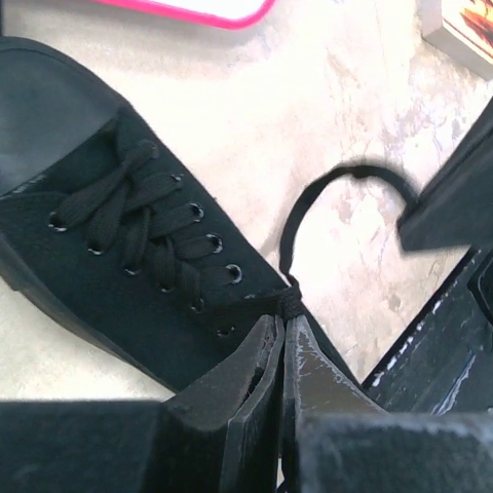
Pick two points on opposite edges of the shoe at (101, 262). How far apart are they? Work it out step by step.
Actual size ≈ 8.5 cm
Edge pixels: (46, 313), (194, 178)
Apparent size = √((194 − 46)² + (313 − 178)²) = 200 px
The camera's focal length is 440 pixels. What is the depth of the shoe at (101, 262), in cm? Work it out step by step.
Distance = focal length × actual size ÷ apparent size = 440 × 8.5 ÷ 200 = 18.7 cm
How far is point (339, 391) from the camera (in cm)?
8.3
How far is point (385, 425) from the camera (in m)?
0.033
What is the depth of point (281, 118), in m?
0.292
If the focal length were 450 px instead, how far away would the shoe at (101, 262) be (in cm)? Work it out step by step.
Distance = focal length × actual size ÷ apparent size = 450 × 8.5 ÷ 200 = 19.1 cm
